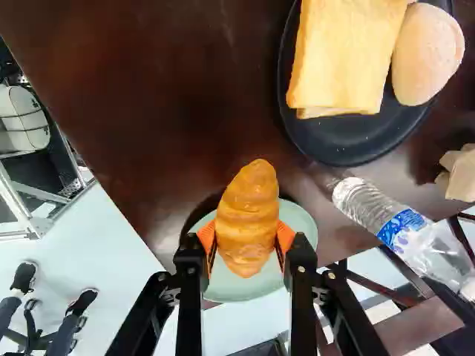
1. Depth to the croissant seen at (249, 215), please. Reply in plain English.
152 mm, roughly.
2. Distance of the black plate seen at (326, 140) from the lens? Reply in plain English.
Approximately 256 mm.
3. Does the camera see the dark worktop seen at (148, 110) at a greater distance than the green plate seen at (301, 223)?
no
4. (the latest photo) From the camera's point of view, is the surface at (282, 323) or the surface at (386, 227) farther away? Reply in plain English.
The surface at (282, 323) is further.
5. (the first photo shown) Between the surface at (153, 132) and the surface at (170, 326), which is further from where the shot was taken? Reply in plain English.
The surface at (170, 326), I'd say.
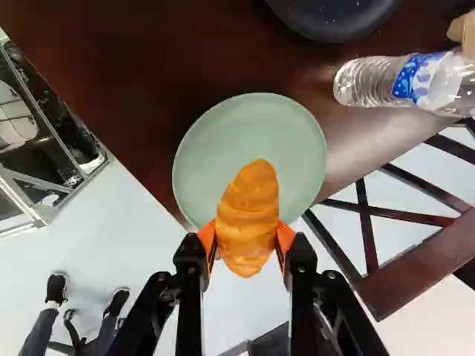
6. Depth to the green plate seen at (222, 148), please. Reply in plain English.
It's about 261 mm away.
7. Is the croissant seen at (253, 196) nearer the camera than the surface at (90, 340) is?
yes
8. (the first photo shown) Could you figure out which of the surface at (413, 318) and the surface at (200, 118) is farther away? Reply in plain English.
The surface at (413, 318) lies farther out.
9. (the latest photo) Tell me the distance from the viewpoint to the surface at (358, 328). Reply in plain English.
Looks like 86 mm.
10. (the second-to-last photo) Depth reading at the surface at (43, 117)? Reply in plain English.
I'd estimate 479 mm.
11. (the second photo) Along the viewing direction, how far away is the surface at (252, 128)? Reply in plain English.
The depth is 259 mm.
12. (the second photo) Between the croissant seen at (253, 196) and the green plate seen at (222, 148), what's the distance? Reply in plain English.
135 mm
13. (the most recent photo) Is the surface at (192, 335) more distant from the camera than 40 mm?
yes
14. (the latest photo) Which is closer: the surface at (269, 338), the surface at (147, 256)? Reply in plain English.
That would be the surface at (147, 256).
